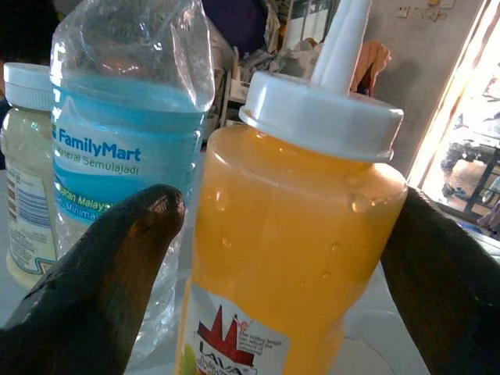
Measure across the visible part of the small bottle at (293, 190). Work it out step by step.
Real size ≈ 4.8 cm
Opposite edges: (203, 177), (400, 207)
Apparent size = √((400 − 203)² + (207 − 177)²) = 199 px
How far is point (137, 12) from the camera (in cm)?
11.2
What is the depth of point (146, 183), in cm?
11.9
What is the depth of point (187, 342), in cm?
10.0
